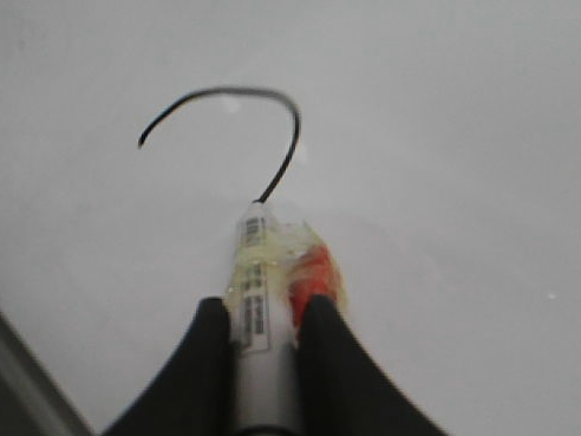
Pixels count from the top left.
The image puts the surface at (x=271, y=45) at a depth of 21.4 centimeters.
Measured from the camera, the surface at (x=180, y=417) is 7.5 centimeters away.
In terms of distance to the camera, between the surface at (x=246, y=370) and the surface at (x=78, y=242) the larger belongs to the surface at (x=78, y=242).
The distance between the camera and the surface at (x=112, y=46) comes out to 25.2 centimeters.
